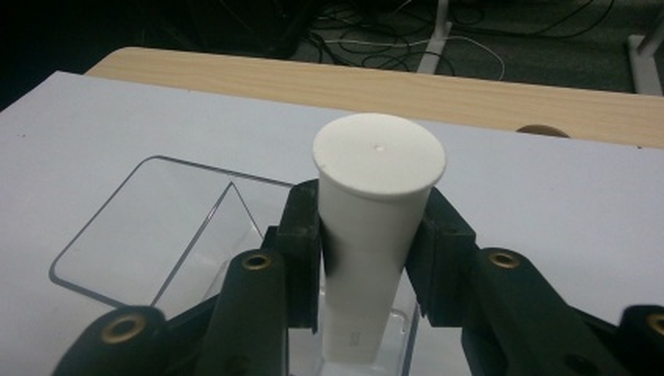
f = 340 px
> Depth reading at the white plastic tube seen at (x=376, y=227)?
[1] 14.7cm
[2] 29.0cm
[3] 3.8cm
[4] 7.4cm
4
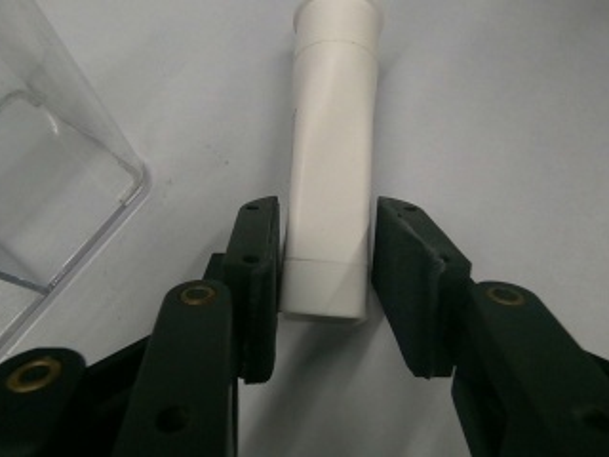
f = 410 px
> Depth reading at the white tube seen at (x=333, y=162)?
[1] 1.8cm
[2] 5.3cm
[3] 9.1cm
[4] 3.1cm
3
